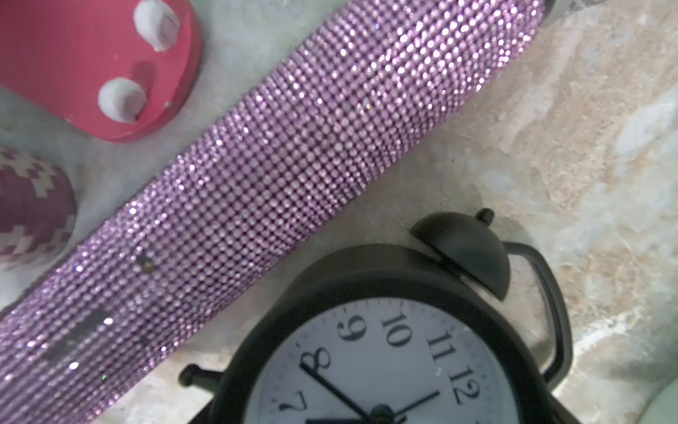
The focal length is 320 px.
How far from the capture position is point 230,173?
0.091 meters

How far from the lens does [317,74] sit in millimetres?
88

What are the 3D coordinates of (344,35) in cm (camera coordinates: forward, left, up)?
(8.7, -0.2, 4.4)

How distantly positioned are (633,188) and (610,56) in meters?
0.048

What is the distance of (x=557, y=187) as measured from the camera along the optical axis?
11.1 cm

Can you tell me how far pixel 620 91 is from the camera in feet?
0.357

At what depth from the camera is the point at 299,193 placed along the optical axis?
92mm

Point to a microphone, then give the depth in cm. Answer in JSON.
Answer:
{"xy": [298, 175], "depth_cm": 9.1}

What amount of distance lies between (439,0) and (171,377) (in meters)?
0.147

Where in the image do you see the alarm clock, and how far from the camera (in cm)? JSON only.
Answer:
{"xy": [387, 397], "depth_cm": 7.6}

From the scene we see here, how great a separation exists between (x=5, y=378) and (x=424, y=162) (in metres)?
0.129

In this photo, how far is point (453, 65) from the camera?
0.087 metres

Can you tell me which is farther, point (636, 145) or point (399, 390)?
point (636, 145)

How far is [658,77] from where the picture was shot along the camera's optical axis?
0.353ft

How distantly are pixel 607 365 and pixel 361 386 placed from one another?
0.350 feet

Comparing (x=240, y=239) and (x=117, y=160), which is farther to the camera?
(x=117, y=160)

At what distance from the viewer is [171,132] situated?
0.117 metres

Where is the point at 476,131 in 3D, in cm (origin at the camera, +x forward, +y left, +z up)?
(11.3, -5.1, 2.8)

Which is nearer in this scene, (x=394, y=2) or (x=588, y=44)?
(x=394, y=2)
